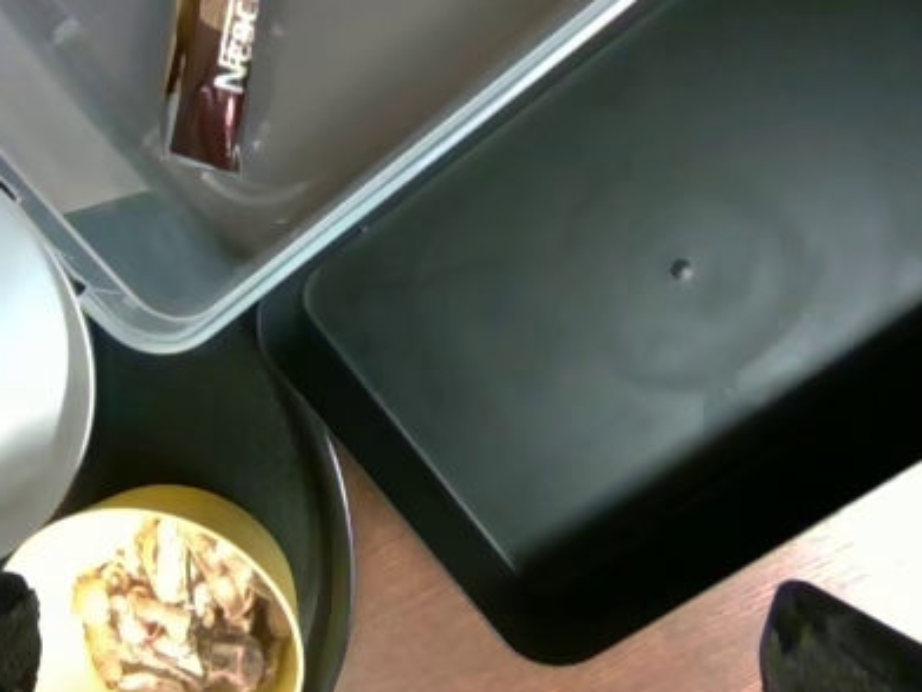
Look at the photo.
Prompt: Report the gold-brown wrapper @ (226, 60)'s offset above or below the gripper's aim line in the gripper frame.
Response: Up 5.1cm

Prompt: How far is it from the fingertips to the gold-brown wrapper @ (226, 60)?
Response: About 20.2cm

